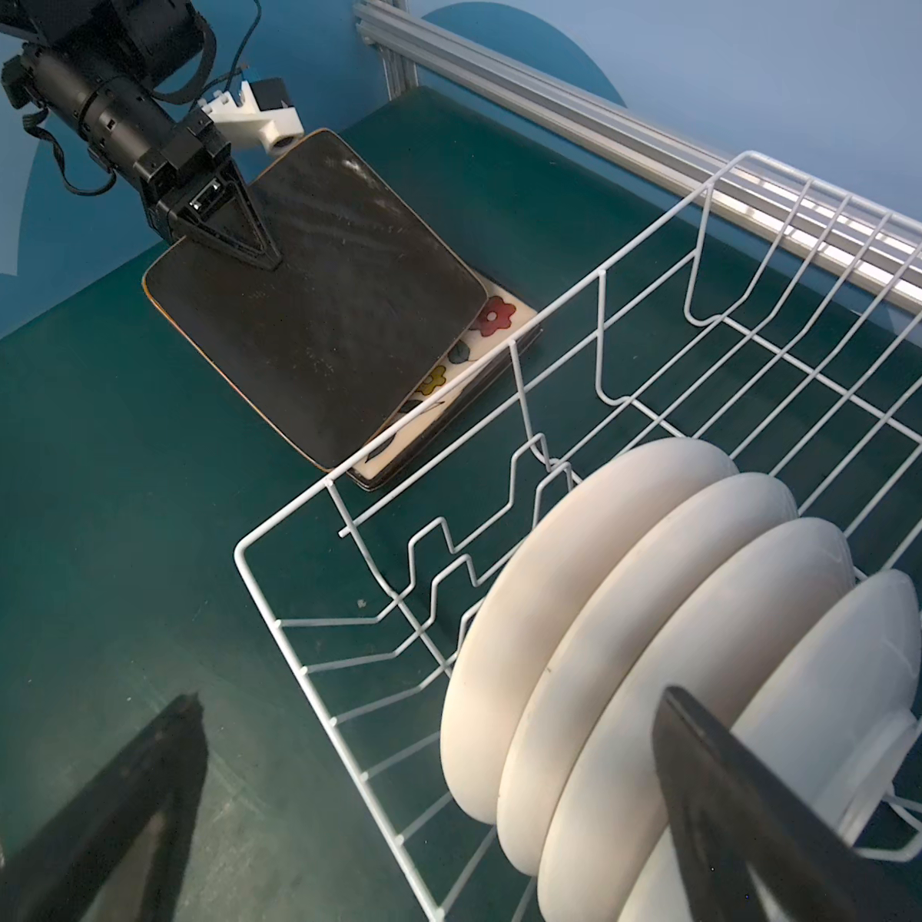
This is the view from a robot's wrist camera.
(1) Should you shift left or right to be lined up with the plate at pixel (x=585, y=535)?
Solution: Right
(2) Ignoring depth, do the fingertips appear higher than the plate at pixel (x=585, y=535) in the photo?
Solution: No
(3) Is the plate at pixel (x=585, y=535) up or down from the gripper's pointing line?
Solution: Down
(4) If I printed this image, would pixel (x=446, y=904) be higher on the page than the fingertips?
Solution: No
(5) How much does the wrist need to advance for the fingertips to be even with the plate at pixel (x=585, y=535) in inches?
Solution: 3.5 inches
